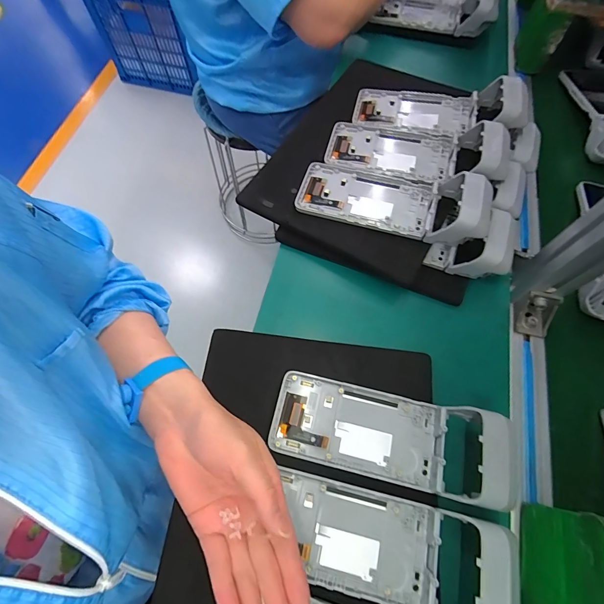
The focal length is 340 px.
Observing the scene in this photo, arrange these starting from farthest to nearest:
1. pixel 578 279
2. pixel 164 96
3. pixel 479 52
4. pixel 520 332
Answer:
1. pixel 164 96
2. pixel 479 52
3. pixel 520 332
4. pixel 578 279

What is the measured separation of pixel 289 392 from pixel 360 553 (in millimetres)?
154

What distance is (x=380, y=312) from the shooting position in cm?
44.4

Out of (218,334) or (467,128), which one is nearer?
(218,334)

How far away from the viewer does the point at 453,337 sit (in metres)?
0.420

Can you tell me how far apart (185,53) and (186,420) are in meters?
1.482

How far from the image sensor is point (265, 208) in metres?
0.436

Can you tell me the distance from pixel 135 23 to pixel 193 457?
1.541m

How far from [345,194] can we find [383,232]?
7.3 centimetres

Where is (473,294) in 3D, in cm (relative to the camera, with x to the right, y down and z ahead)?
(20.4, -0.8, 40.6)

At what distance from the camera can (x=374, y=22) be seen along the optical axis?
597 mm

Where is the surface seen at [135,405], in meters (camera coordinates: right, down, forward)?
(-0.150, 0.093, 0.307)

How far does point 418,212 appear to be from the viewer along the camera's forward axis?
0.415m

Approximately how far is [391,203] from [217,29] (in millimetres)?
480

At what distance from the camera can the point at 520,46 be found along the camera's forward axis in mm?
540

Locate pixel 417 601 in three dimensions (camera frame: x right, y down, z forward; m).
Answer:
(0.097, 0.252, 0.287)

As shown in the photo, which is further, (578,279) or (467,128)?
(467,128)

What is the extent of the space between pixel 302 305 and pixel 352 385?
0.152 m

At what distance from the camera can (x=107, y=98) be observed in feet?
4.958

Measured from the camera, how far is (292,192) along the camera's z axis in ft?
1.458

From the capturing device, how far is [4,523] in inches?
9.21

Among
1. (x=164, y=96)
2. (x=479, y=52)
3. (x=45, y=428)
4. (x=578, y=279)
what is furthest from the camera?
(x=164, y=96)

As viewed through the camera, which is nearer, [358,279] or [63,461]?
[63,461]
